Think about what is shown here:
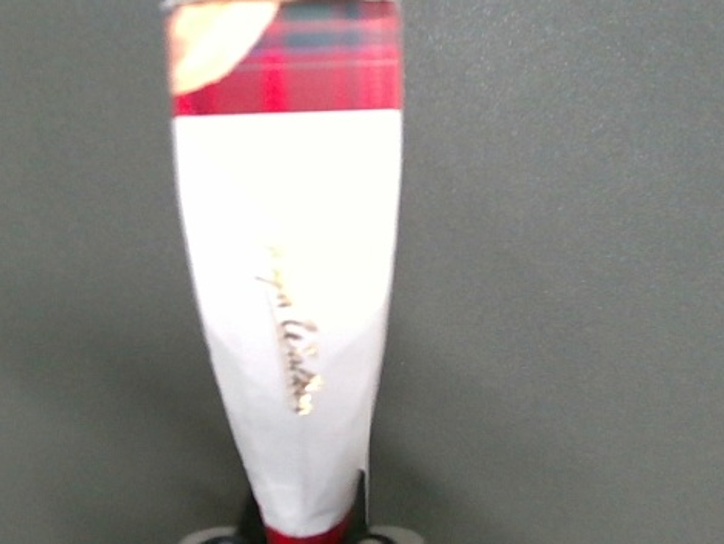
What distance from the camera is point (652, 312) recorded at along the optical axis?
0.614 ft

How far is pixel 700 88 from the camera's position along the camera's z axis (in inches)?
7.08

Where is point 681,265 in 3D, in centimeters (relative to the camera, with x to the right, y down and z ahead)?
(9.8, -0.2, 18.5)

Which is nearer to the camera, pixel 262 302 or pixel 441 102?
pixel 262 302

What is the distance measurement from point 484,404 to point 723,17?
13.4 centimetres

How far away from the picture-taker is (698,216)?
0.602ft

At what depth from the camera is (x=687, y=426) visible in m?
0.19

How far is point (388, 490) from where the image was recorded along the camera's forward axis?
0.20 m

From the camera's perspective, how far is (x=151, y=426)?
0.648 ft

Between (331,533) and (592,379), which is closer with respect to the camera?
(331,533)

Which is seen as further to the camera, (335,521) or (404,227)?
(404,227)

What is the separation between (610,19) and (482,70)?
0.04 metres

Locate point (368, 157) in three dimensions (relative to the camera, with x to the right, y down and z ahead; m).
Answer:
(0.001, -0.020, 0.108)

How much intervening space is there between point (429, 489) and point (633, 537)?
0.228ft

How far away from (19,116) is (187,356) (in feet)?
0.31

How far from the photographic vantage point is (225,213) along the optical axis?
10.5 cm

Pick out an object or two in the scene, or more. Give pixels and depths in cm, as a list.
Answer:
- box [291,279]: 10.5 cm

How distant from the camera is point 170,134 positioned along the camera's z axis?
0.19 metres
